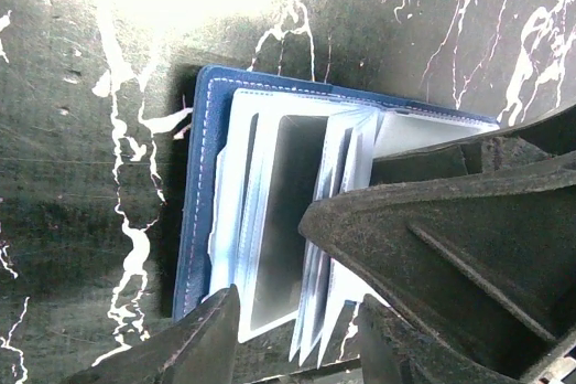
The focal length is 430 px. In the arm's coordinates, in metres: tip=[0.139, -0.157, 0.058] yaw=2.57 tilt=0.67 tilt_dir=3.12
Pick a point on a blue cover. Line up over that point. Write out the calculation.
Blue cover: at (217, 82)
Going straight down, the gripper lands at: (241, 244)
Gap right in the picture ≈ -0.004 m
Gap up in the picture ≈ 0.064 m
Picture right, in the arm's axes = (cos(yaw), sin(yaw)) = (cos(2.57), sin(2.57)) = (-0.841, 0.541)
Picture up, in the arm's axes = (-sin(yaw), cos(yaw)) = (-0.541, -0.841)
Move = gap right * picture right + gap up * picture up = -0.004 * (-0.841, 0.541) + 0.064 * (-0.541, -0.841) = (-0.031, -0.056) m
New position = tip + move = (0.139, -0.157) + (-0.031, -0.056) = (0.108, -0.213) m
Length of the move = sqrt((-0.031)^2 + (-0.056)^2) = 0.064 m
Lined up already (within 0.02 m)? 0.064 >= 0.02, so no
